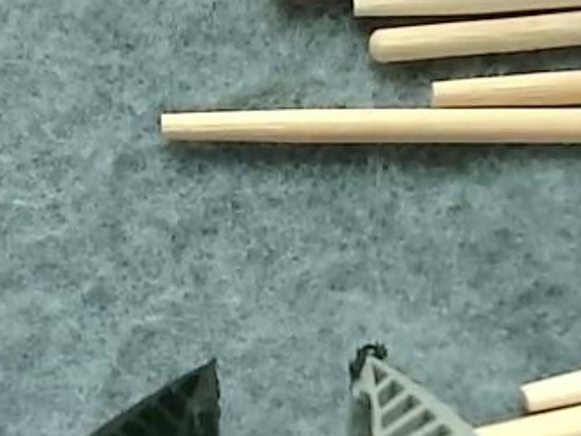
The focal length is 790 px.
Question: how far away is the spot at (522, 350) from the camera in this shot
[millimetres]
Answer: About 132 millimetres.

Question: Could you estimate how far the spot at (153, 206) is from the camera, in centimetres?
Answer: I'd say 13.7 centimetres.

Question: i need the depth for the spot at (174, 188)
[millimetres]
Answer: That's 137 millimetres.

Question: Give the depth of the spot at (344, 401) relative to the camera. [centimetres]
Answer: Maybe 13.1 centimetres.

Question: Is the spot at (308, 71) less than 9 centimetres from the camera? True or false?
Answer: False

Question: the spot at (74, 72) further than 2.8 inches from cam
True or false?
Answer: True

